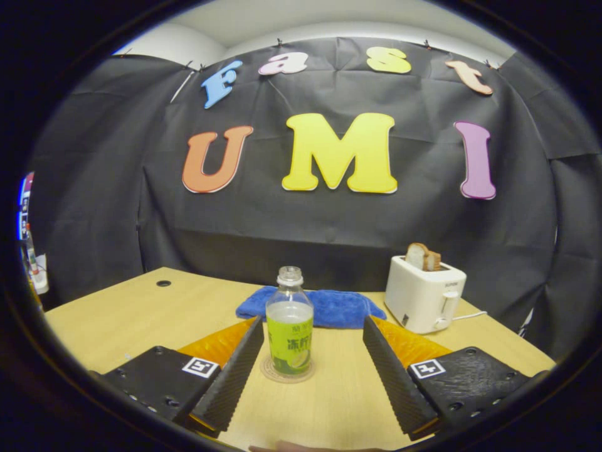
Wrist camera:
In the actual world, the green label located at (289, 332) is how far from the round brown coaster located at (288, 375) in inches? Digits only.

4.7

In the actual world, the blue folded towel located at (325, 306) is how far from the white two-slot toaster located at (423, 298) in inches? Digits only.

9.7

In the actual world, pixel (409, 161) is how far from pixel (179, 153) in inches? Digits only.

39.4

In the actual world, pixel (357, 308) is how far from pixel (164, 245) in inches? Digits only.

36.1

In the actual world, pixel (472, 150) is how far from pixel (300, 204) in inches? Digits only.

24.3

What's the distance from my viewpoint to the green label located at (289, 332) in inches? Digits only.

8.5

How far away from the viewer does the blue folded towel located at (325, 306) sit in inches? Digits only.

18.5

